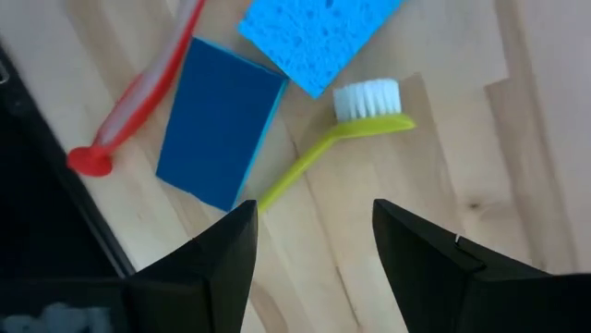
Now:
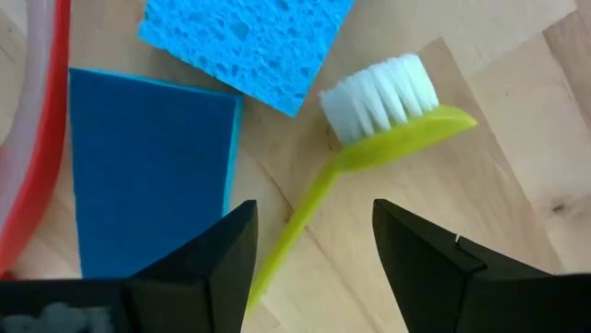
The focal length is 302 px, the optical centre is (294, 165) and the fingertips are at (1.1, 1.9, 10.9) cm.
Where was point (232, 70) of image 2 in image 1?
[286, 62]
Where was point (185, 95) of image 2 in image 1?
[254, 71]
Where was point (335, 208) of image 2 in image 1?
[325, 164]
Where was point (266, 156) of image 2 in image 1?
[292, 121]
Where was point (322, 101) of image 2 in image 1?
[334, 94]
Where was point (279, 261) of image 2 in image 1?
[279, 192]
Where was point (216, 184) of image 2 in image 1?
[254, 134]
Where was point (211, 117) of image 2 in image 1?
[264, 89]
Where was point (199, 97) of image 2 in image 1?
[262, 74]
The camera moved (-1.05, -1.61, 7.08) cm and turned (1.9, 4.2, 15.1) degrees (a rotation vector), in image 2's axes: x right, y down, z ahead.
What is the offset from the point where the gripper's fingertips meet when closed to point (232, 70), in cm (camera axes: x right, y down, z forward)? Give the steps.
In image 1: (286, 62)
Lens distortion: small
Corrected for the turn = (286, 62) rotated by (-1.9, -4.2, -15.1) degrees = (239, 81)
Shift in y = 81 - 70 = 11 px
Pixels from centre = 81 - 165 = -84 px
Depth = (focal length × move down - pixels from centre × move ahead) / shift = (302 × (-1.61) - (-84) × 7.08) / 11 = (-486.22 - (-594.72)) / 11 = 108.5 / 11 = 9.9 cm
Right of the camera = (x - centre x) × depth / focal length = (232 - 294) × 9.9 / 302 = -2.0 cm
Down from the camera = (y - centre y) × depth / focal length = (70 - 165) × 9.9 / 302 = -3.1 cm
From the fingertips = (right, down, depth) - fingertips = (-2.0, -3.1, 9.9) - (1.1, 1.9, 10.9) = (-3.1, -5.0, -1.0) cm
Between the fingers? no
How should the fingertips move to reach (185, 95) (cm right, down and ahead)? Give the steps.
In image 1: (254, 71)
Lens distortion: small
Corrected for the turn = (254, 71) rotated by (-1.9, -4.2, -15.1) degrees = (210, 97)
Shift in x = 210 - 185 = 25 px
Pixels from centre = 210 - 294 = -84 px
Depth = (focal length × move right - pixels from centre × move ahead) / shift = (302 × (-1.05) - (-84) × 7.08) / 25 = (-317.1 - (-594.72)) / 25 = 277.62 / 25 = 11.1 cm
Right of the camera = (x - centre x) × depth / focal length = (185 - 294) × 11.1 / 302 = -4.0 cm
Down from the camera = (y - centre y) × depth / focal length = (95 - 165) × 11.1 / 302 = -2.6 cm
From the fingertips = (right, down, depth) - fingertips = (-4.0, -2.6, 11.1) - (1.1, 1.9, 10.9) = (-5.1, -4.5, 0.2) cm
Between the fingers? no
